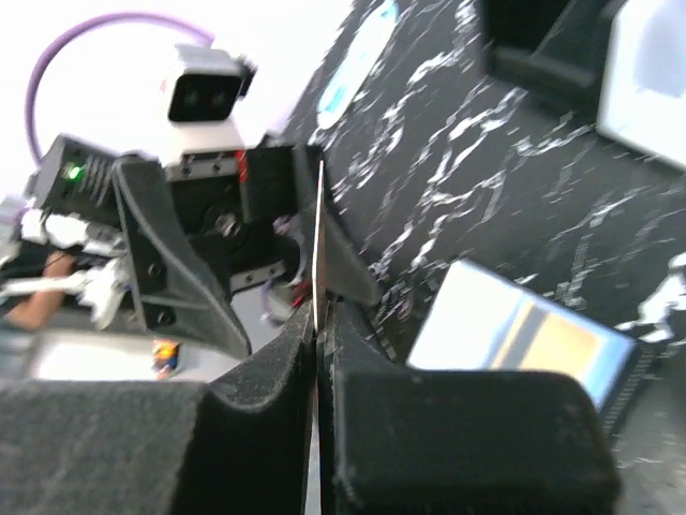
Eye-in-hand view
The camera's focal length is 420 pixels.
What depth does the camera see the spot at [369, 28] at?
The range from the camera to the spot at [369, 28] is 55.2 cm.
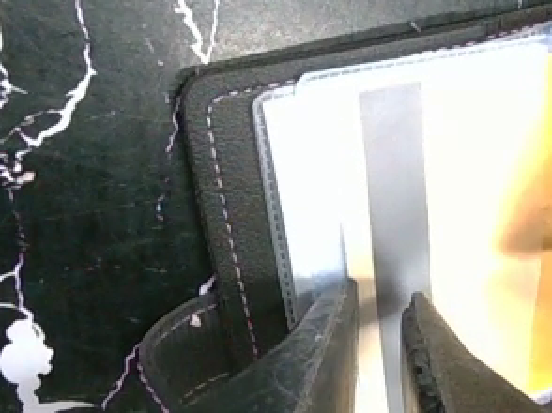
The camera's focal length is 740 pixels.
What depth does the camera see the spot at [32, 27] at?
The range from the camera to the spot at [32, 27] is 11.6 cm.
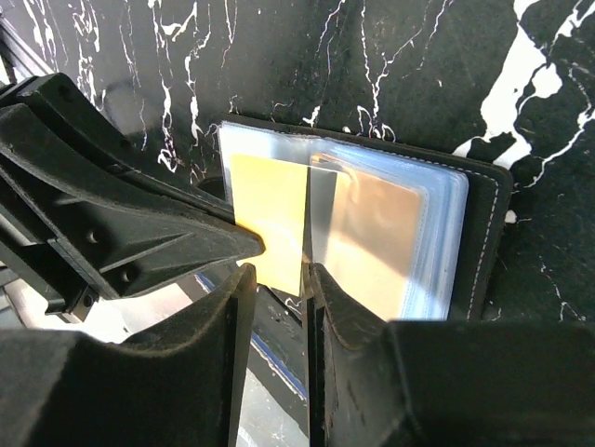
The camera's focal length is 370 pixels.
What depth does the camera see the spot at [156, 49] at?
The range from the camera to the spot at [156, 49] is 23.6 cm.
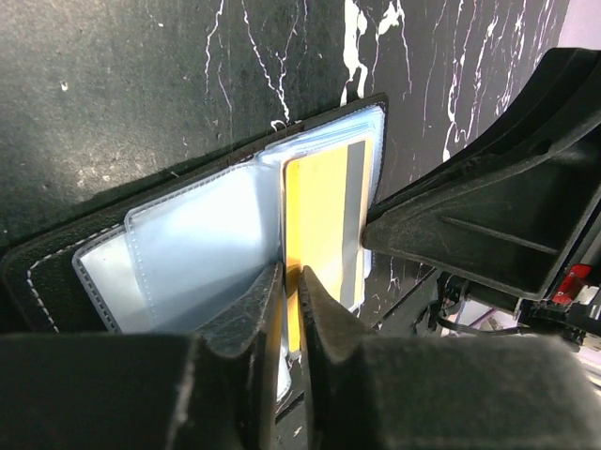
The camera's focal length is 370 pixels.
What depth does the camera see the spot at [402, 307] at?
The range from the camera to the spot at [402, 307] is 30.8 cm.
